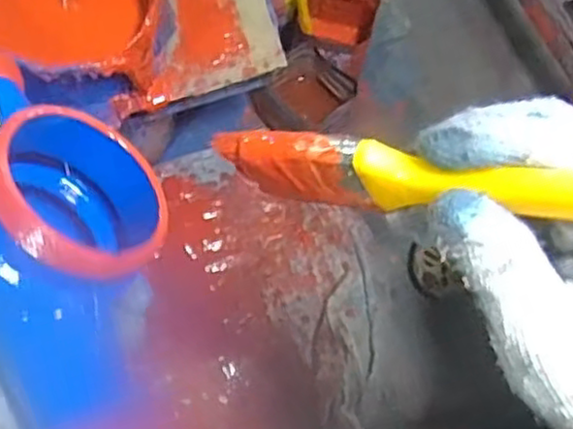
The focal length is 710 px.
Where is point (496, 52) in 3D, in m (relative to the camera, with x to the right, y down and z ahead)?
(0.260, -0.201, 0.888)

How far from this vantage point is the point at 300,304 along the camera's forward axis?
745 millimetres

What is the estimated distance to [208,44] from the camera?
59.0 cm

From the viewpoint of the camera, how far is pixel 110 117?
0.56 metres

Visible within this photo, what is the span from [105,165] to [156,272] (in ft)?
1.39

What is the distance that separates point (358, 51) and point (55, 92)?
375 millimetres

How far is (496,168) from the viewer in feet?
0.76

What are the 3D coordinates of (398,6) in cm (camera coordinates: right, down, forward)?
(13.9, -26.1, 88.4)

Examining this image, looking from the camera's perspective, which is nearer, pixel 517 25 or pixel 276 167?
pixel 276 167

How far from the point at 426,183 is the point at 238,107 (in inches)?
23.47

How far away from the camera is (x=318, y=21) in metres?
0.83

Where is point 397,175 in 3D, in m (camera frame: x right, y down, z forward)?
(0.038, -0.014, 0.251)

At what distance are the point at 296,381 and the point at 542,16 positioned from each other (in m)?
0.46

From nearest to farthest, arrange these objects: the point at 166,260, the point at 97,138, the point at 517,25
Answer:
the point at 97,138
the point at 166,260
the point at 517,25

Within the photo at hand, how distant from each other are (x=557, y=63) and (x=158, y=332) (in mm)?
510

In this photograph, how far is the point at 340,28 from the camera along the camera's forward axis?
83.7cm

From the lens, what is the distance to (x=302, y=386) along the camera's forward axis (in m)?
0.72

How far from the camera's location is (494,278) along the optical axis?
0.802 feet

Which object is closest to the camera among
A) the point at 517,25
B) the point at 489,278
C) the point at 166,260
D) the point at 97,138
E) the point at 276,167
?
the point at 489,278

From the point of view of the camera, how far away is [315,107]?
813 millimetres

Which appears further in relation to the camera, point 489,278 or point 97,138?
point 97,138

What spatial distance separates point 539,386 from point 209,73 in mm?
408
